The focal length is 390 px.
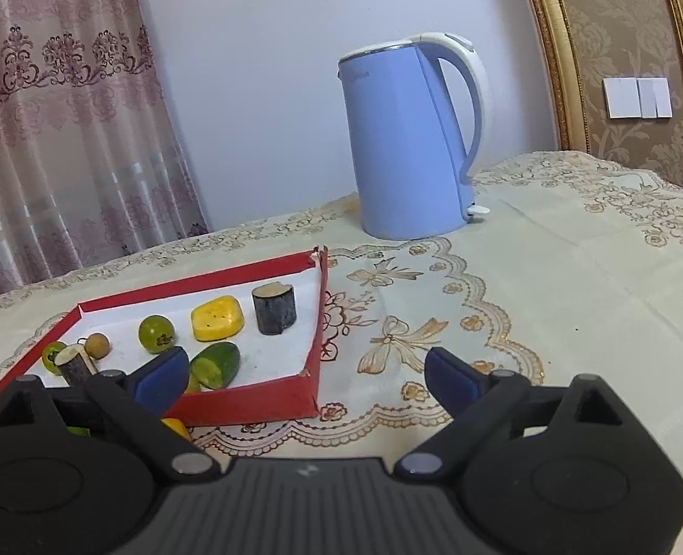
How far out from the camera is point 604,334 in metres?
0.225

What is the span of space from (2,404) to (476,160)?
445 mm

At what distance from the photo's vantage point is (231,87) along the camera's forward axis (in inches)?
44.99

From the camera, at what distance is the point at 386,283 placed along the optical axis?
36.3 cm

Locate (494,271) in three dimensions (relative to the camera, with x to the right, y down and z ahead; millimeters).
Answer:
(140, -4, 339)

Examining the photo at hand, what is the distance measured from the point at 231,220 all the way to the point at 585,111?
47.08 inches

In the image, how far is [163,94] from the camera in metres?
1.222

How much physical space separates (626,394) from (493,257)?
0.684 ft

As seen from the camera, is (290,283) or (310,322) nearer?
(310,322)

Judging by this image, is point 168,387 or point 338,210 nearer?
point 168,387

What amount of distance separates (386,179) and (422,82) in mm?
122

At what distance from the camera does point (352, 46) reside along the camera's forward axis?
3.183ft

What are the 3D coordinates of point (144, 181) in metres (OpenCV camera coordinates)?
(-0.692, -0.335, 1.224)

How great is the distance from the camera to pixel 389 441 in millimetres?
202

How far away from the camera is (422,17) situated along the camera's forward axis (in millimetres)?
846

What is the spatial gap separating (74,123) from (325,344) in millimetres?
1149

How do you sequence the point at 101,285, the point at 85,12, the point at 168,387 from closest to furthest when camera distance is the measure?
the point at 168,387, the point at 101,285, the point at 85,12

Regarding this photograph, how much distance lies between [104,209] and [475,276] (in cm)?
117.2

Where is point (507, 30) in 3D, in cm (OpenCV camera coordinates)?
(42.0, -58.6, 75.0)

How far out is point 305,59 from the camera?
1.033 meters

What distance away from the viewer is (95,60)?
38.95 inches

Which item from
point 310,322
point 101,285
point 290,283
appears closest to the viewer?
point 310,322
